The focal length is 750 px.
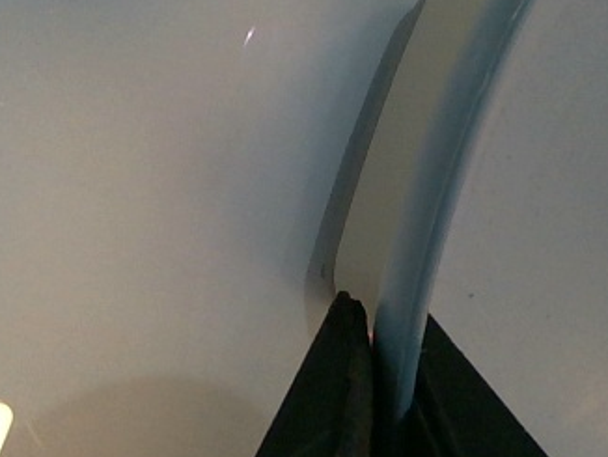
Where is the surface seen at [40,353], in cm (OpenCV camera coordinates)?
(-12.9, 6.1, 37.1)

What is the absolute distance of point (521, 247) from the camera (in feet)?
0.41

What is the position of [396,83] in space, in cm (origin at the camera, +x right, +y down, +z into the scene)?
(6.0, -9.5, 48.0)

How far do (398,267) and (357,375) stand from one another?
0.01 m

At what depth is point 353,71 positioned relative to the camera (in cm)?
46.8

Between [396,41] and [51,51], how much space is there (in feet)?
0.75

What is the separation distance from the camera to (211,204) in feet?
1.37

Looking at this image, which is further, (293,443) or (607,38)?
(607,38)

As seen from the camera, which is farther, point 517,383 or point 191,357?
point 191,357

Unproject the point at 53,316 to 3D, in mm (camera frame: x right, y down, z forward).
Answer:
(-124, 43, 373)

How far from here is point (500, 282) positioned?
0.12m

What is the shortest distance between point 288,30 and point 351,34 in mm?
48

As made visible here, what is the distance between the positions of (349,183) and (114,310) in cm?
16.8

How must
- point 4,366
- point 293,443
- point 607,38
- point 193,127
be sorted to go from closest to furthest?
point 293,443 → point 607,38 → point 4,366 → point 193,127

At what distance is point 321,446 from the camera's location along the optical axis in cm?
7.3

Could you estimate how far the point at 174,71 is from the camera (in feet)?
1.30

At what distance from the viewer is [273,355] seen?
1.491 ft

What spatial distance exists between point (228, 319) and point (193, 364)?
0.03 metres

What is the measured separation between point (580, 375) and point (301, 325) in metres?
0.33

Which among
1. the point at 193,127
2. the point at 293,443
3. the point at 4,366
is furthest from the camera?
the point at 193,127

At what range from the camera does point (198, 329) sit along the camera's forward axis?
0.42 meters

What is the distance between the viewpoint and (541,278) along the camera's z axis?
0.13 m
